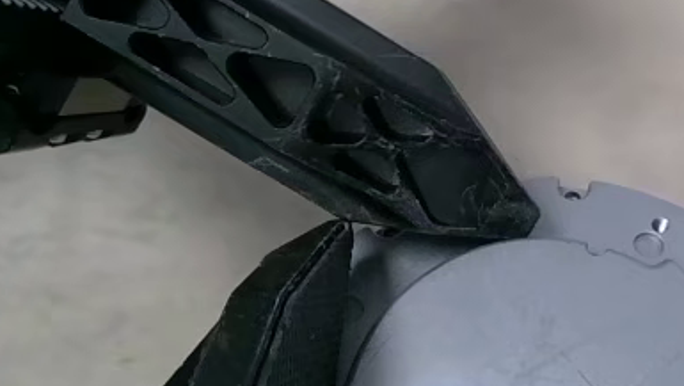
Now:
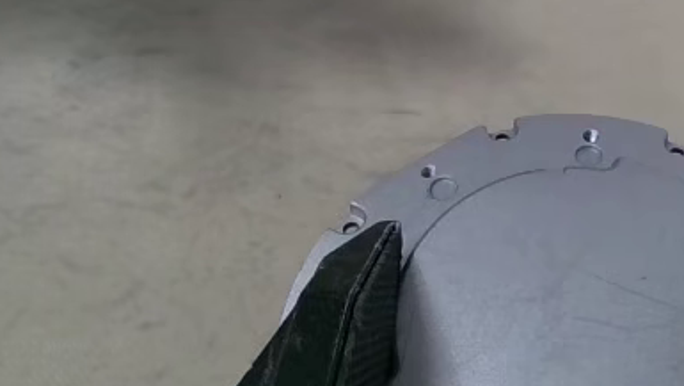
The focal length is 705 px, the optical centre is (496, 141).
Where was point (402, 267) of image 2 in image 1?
on the gripper
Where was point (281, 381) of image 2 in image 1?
on the gripper
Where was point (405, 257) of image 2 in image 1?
on the gripper
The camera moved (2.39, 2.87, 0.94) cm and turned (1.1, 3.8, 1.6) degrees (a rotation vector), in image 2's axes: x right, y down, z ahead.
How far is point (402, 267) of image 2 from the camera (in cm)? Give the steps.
Same point in image 1: it moves with the camera, so can't triangulate
Depth ≈ 10.3 cm
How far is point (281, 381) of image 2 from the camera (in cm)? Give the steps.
Same point in image 1: it moves with the camera, so can't triangulate
Depth ≈ 7.1 cm
